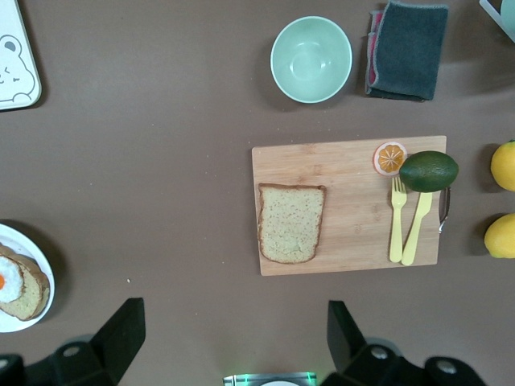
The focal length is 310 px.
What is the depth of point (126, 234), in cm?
58.0
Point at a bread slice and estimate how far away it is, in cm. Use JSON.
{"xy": [290, 213], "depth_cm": 55.4}
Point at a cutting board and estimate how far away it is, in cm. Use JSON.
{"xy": [356, 224], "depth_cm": 55.8}
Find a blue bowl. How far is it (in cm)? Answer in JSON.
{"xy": [311, 52], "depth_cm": 49.1}
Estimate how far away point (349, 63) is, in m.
0.461
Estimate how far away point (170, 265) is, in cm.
59.4
